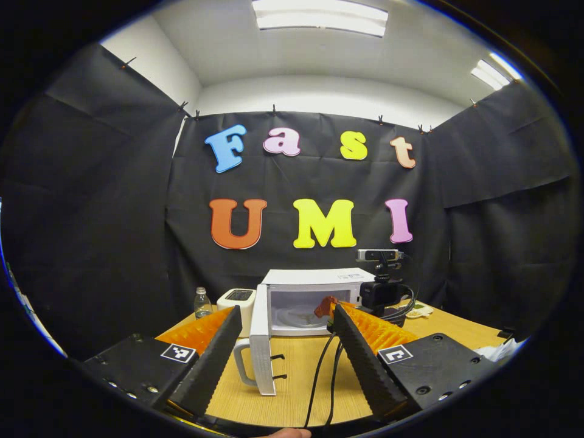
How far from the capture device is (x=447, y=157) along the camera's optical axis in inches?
37.32

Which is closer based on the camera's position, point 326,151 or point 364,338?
point 364,338

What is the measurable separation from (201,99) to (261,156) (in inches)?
52.08

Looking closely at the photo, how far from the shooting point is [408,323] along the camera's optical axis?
0.558 metres

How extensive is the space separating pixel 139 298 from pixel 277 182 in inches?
39.05

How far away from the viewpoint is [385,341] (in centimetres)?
7.9

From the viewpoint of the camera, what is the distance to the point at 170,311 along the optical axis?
760 mm

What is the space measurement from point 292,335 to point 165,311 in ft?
2.272

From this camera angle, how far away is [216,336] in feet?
0.295

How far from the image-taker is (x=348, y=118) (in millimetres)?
1127

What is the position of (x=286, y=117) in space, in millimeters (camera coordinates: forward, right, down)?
(1114, -37, -754)

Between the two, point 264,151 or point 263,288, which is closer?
point 263,288

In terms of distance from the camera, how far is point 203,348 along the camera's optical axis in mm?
76

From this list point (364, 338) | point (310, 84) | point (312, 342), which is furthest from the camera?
point (310, 84)

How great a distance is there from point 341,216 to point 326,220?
0.086 m

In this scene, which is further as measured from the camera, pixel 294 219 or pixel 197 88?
pixel 197 88

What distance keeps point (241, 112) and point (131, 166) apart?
2.645ft

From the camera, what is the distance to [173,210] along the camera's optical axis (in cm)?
89.6

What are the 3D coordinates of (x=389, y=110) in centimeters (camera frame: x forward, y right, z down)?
(122.2, 80.1, -102.5)

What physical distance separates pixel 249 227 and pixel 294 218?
239mm

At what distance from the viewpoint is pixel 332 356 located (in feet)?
1.366

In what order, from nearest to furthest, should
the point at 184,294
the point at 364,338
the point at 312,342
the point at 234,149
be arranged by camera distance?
the point at 364,338, the point at 312,342, the point at 184,294, the point at 234,149

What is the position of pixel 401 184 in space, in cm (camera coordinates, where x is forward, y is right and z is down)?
(102.1, 65.6, -23.7)
